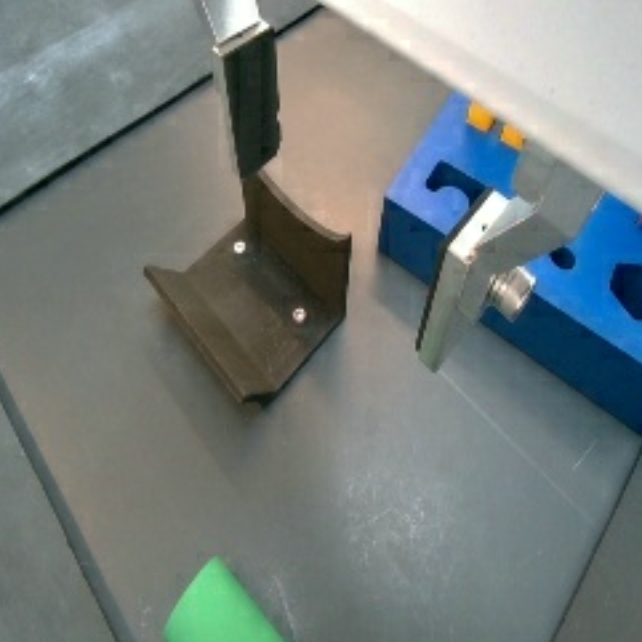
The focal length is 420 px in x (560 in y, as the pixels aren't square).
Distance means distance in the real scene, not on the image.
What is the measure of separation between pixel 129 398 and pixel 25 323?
112mm

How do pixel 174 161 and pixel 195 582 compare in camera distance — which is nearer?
pixel 195 582

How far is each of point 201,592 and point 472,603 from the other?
16.4 cm

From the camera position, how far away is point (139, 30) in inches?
17.35

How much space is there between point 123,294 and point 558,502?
35.6 cm

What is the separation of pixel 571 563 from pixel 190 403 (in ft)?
0.89

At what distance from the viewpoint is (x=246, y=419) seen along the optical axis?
30.7 centimetres

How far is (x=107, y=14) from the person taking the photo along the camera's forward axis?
42.6cm

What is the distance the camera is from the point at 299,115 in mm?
458

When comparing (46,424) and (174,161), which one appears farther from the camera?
(174,161)

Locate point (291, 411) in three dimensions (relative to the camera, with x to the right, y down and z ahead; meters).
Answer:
(-0.022, 0.051, 0.310)

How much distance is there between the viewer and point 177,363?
0.33m

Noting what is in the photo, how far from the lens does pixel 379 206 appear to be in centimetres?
40.1

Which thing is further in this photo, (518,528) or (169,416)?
(169,416)

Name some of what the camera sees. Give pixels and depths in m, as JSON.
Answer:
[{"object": "board", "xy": [558, 270], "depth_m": 0.305}, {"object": "fixture", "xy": [251, 310], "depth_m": 0.339}]

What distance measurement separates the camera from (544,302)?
0.30 m

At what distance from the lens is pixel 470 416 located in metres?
0.31

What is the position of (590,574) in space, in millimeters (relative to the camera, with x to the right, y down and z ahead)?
(167, 118, 258)
